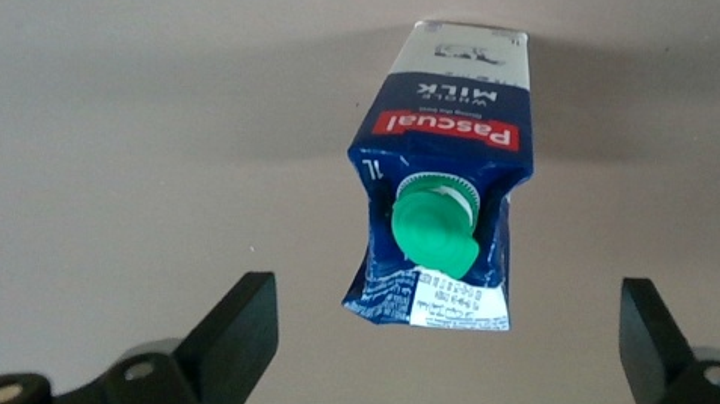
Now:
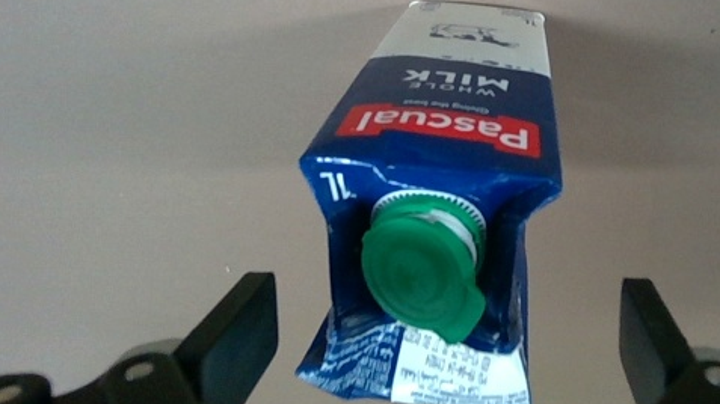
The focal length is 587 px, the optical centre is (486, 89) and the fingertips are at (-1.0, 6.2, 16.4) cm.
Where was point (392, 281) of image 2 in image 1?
[413, 236]
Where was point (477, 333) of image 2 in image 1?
[472, 273]
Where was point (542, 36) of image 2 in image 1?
[524, 55]
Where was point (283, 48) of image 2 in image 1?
[307, 60]
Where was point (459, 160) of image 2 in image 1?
[461, 152]
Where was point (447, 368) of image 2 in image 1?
[450, 300]
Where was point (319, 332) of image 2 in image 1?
[361, 273]
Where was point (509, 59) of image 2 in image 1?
[497, 75]
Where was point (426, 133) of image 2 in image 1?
[437, 132]
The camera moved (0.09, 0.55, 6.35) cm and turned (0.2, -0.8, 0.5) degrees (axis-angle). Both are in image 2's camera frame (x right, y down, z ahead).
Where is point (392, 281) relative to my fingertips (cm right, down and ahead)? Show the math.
Match in image 1: (413, 236)
Lens distortion: small
Without the rotation = (413, 236) rotated by (-0.2, 0.8, -0.5) degrees = (423, 239)
Parallax in y = 239 − 281 = -42 px
Pixels from centre = 239 − 89 = 150 px
Depth = (focal length × move down − pixels from centre × move ahead) / parallax = (587 × 0.55 − 150 × 6.35) / (-42) = (322.85 − 952.5) / (-42) = -629.65 / (-42) = 15.0 cm
Right of the camera = (x − centre x) × depth / focal length = (392 − 486) × 15.0 / 587 = -2.4 cm
Down from the camera = (y − centre y) × depth / focal length = (281 − 89) × 15.0 / 587 = 4.9 cm
From the fingertips = (right, down, depth) − fingertips = (-2.4, 4.9, 15.0) − (-1.0, 6.2, 16.4) = (-1.4, -1.3, -1.4) cm
If I closed now, would that point be between the fingertips? maybe
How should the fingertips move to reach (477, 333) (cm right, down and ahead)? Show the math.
Match in image 1: (472, 273)
Lens distortion: small
Without the rotation = (472, 273) rotated by (-0.2, 0.8, -0.5) degrees = (482, 275)
Parallax in y = 275 − 333 = -58 px
Pixels from centre = 275 − 89 = 186 px
Depth = (focal length × move down − pixels from centre × move ahead) / parallax = (587 × 0.55 − 186 × 6.35) / (-58) = (322.85 − 1181.1) / (-58) = -858.25 / (-58) = 14.8 cm
Right of the camera = (x − centre x) × depth / focal length = (477 − 486) × 14.8 / 587 = -0.2 cm
Down from the camera = (y − centre y) × depth / focal length = (333 − 89) × 14.8 / 587 = 6.2 cm
From the fingertips = (right, down, depth) − fingertips = (-0.2, 6.2, 14.8) − (-1.0, 6.2, 16.4) = (0.8, 0.0, -1.6) cm
If I closed now, would that point be between the fingertips? yes
